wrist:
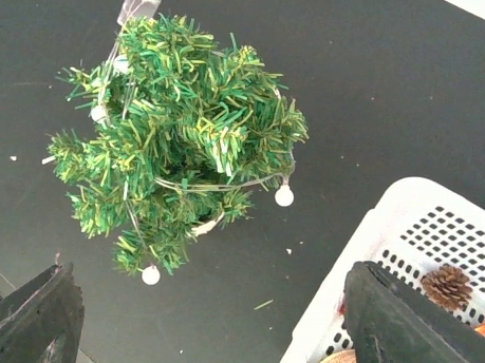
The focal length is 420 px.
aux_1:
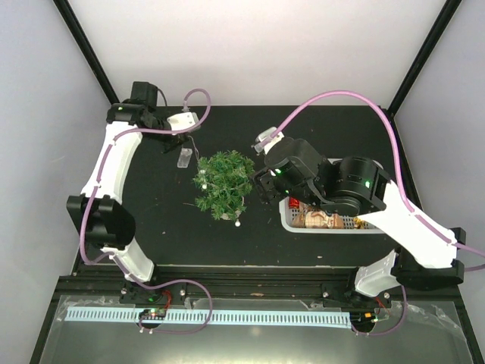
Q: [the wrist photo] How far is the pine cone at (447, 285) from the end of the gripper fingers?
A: Around 43.2 centimetres
